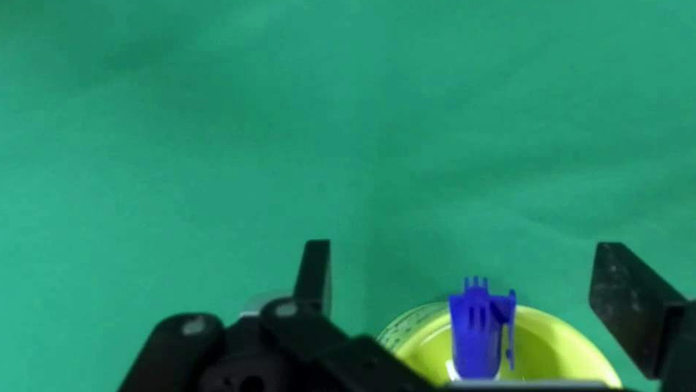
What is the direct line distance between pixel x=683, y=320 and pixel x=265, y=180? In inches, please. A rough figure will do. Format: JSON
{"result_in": 8}
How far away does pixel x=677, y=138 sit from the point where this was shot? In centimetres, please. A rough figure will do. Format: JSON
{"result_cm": 28}
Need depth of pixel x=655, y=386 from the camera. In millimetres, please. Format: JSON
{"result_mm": 257}
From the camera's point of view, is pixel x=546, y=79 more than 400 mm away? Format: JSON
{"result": false}
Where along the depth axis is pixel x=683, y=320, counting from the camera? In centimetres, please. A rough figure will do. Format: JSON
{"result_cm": 11}
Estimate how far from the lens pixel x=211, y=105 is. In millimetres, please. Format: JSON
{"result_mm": 283}
